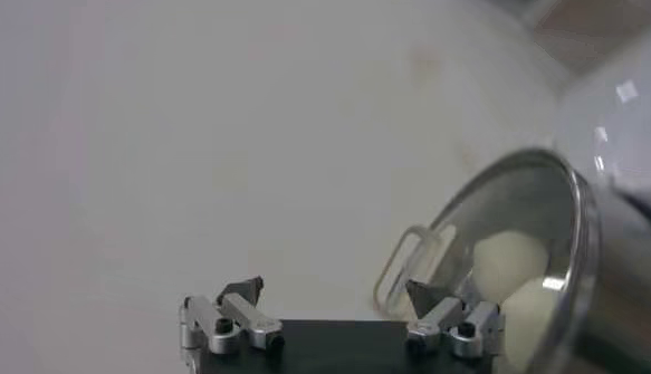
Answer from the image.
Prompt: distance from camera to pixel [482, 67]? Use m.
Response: ~0.820 meters

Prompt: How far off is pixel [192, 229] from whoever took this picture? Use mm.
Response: ~643 millimeters

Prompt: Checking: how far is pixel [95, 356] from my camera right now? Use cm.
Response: ~56.3 centimeters

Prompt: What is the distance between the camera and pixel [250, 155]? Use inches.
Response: ~27.4 inches

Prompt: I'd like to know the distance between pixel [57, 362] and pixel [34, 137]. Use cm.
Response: ~37.7 centimeters

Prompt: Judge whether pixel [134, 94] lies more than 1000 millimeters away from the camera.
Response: No

